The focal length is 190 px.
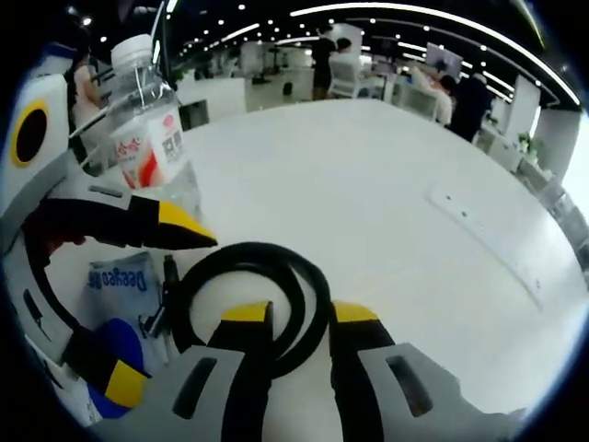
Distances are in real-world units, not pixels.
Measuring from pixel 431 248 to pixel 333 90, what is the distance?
2813 millimetres

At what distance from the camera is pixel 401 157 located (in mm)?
296

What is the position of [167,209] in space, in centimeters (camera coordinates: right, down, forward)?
(-8.6, -0.5, 10.7)

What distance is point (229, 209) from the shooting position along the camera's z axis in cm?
18.9

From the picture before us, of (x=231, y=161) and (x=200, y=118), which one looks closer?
(x=231, y=161)

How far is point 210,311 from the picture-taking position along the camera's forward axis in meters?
0.116

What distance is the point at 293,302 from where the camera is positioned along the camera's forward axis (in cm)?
12.3

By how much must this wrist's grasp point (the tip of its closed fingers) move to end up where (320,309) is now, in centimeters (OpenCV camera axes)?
(0.3, 0.5, -1.1)

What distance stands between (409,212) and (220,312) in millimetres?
208

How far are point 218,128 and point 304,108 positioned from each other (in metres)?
0.252

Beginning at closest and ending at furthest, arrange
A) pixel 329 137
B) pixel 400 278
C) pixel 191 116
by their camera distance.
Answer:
1. pixel 400 278
2. pixel 329 137
3. pixel 191 116

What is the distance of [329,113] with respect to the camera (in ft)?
1.499

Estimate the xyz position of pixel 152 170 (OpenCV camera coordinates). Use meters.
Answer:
(-0.102, -0.032, 0.105)

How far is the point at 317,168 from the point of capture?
24.8 cm

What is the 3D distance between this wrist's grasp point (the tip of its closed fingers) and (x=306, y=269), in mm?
22

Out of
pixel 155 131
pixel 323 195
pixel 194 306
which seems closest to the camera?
pixel 155 131

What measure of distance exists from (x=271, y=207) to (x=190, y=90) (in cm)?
178.3

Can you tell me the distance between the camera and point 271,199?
202mm

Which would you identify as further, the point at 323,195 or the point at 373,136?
the point at 373,136

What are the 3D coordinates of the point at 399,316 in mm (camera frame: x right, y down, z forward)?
(74, 73, 116)

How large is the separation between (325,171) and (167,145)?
186mm

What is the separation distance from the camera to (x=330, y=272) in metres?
0.144

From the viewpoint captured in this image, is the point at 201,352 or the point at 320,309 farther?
the point at 320,309

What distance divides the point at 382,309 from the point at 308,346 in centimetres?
5.9

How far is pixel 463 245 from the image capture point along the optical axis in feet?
0.527

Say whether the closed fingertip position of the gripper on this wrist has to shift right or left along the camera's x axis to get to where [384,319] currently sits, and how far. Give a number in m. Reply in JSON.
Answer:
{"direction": "right", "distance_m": 0.049}

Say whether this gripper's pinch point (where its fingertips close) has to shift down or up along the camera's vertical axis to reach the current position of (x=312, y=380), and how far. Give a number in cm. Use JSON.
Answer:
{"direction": "down", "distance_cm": 4.3}
